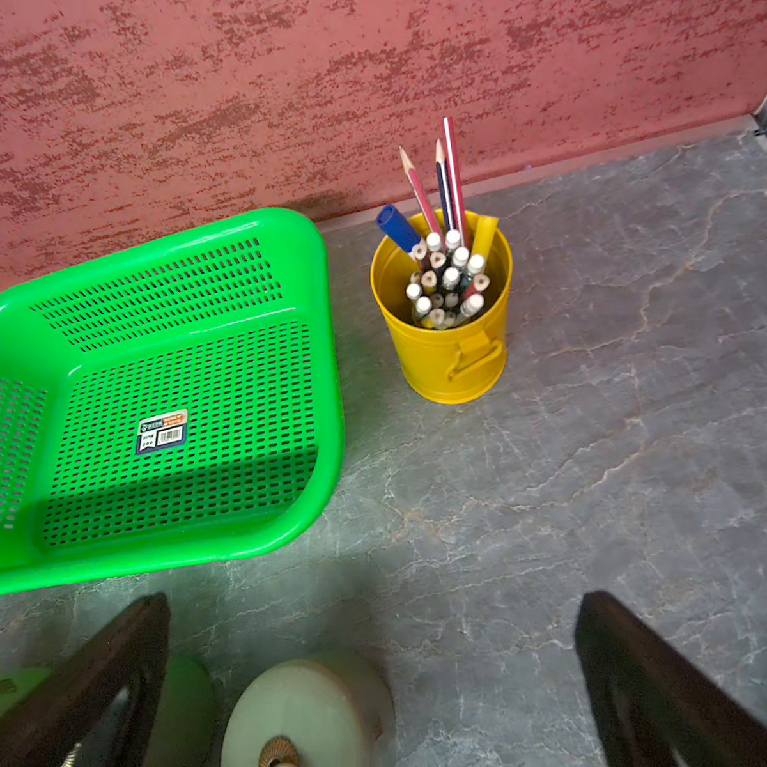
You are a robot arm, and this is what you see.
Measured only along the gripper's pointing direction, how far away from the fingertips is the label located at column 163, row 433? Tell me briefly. 289 millimeters forward.
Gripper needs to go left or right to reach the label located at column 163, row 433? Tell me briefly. Left!
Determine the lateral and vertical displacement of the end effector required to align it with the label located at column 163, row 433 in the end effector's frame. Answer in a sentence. The gripper should go 200 millimeters left and 146 millimeters down.
